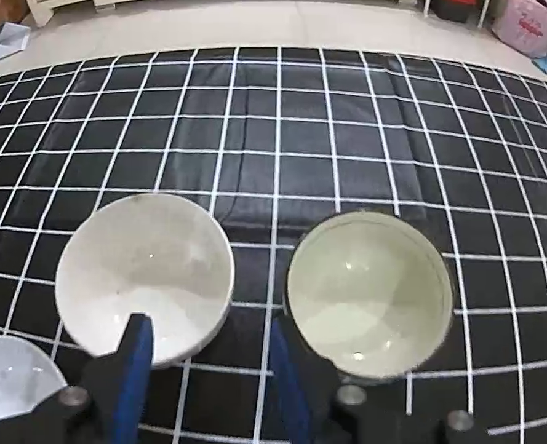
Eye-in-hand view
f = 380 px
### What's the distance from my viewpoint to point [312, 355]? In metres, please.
It's about 0.10 metres away.

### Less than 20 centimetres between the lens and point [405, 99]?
No

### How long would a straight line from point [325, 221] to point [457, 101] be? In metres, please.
It comes to 0.28 metres.

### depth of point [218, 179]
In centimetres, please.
Point [218, 179] sits about 32 centimetres away.

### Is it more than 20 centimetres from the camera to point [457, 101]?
Yes

